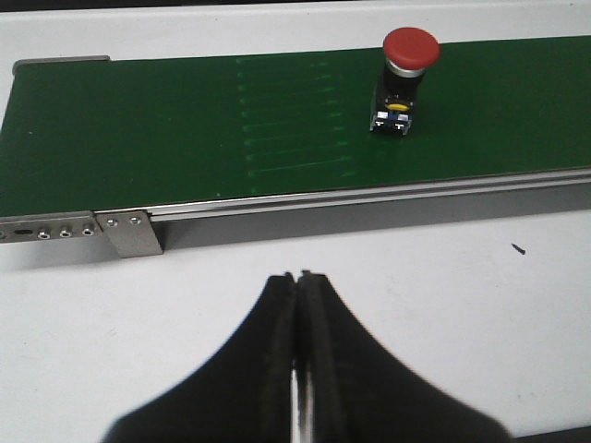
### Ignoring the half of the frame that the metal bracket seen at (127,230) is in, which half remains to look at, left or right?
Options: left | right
right

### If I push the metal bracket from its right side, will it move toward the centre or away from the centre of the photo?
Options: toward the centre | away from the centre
away from the centre

